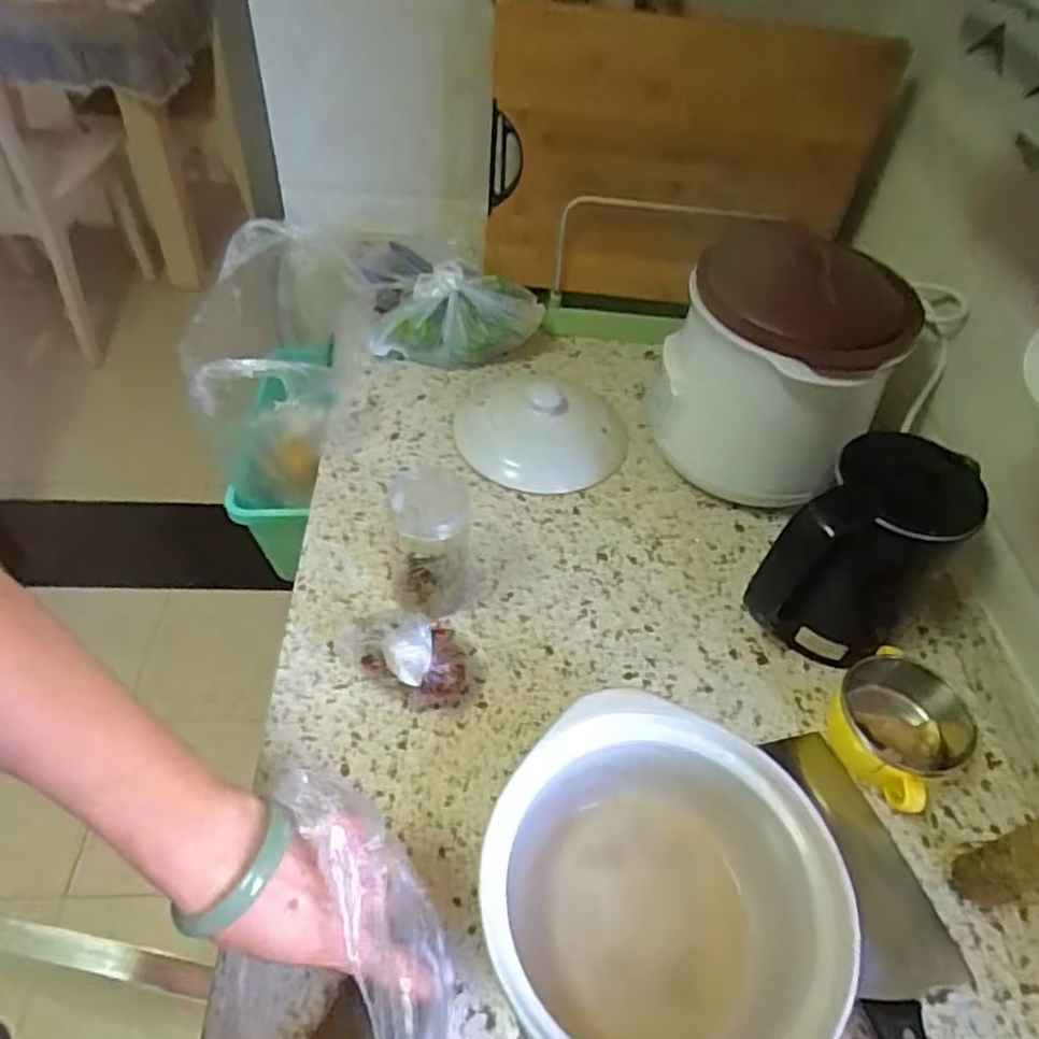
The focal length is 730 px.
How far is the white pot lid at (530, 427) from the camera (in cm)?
77.3
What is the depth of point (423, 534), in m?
0.57
